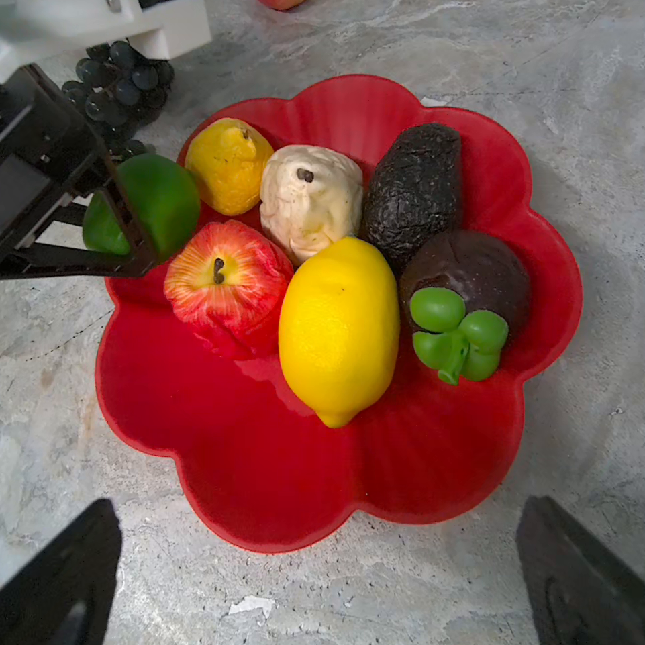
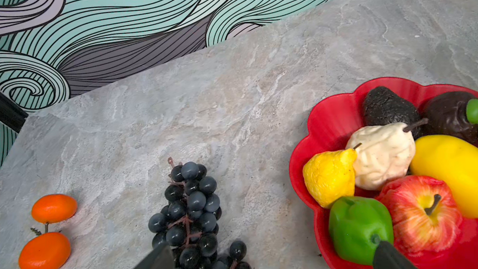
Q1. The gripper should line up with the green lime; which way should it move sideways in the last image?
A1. right

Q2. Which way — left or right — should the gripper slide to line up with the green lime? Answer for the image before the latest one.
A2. left

